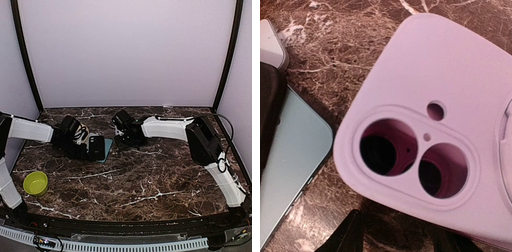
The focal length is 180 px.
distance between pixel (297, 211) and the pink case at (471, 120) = 4.5 in
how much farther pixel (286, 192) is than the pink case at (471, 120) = 1.7 in
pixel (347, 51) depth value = 4.4 in
